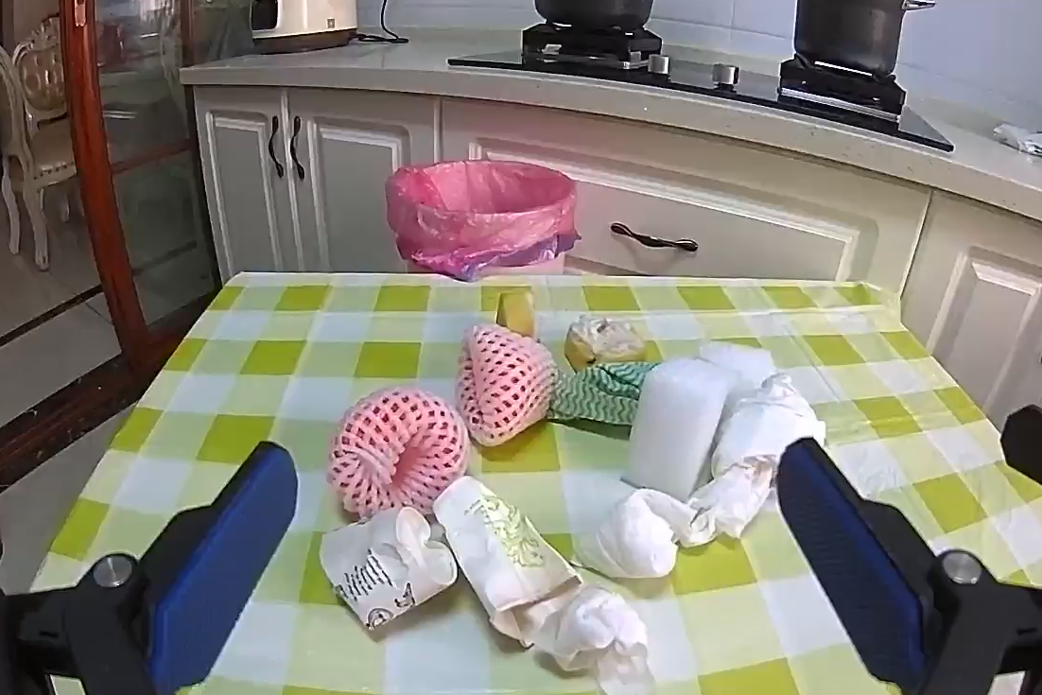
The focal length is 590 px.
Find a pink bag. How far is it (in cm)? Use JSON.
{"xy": [484, 216], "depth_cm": 65.7}
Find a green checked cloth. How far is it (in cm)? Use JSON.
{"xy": [777, 684], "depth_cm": 25.1}
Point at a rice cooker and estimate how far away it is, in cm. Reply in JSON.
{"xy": [304, 8], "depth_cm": 123.2}
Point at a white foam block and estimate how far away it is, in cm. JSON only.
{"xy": [678, 433], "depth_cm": 36.8}
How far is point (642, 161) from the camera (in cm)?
79.2
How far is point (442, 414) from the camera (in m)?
0.35
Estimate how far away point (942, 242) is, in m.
0.63
